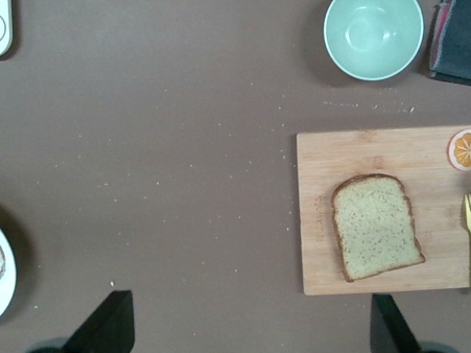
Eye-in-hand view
To reach the horizontal middle of the picture, the blue bowl at 374,23 must slide left.
Increasing the gripper's distance from the slice at 374,221 requires a lateral move to the left.
Along the image's vertical axis, the cutting board at 410,155 is displaced from the slice at 374,221 in this direction: up.
The sideways direction that takes the gripper away from the cutting board at 410,155 is left.
